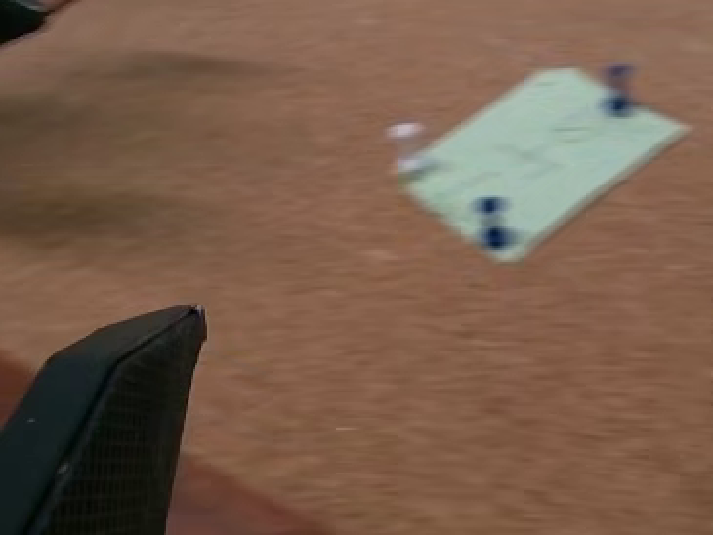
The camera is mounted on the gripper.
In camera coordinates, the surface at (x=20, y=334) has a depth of 202 millimeters.
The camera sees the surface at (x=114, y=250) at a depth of 220 millimeters.
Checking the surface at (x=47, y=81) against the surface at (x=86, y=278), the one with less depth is the surface at (x=86, y=278).
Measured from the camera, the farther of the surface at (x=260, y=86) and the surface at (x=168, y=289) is the surface at (x=260, y=86).
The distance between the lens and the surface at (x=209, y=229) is 220 millimeters.
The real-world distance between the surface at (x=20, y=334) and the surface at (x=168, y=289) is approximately 39 millimeters.
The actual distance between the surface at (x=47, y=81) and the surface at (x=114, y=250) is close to 113 millimeters.
